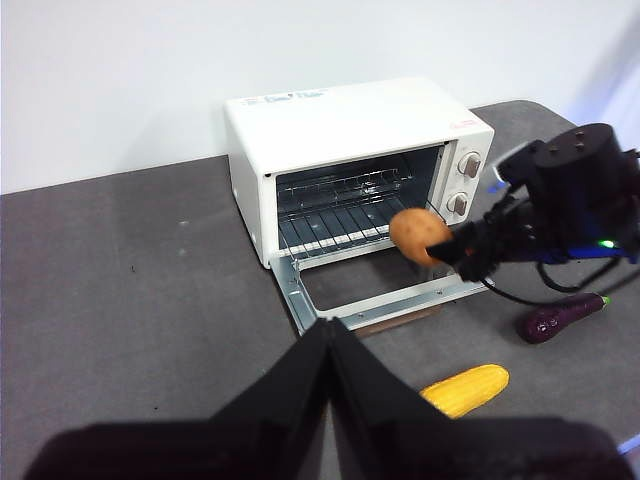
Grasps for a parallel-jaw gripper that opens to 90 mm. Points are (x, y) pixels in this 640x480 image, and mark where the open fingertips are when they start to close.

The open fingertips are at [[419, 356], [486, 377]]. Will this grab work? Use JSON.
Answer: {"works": false, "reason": "finger_hits_object"}

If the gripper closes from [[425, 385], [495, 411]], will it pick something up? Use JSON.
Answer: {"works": true}

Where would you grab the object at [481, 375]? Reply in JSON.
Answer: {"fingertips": [[452, 374], [483, 416]]}

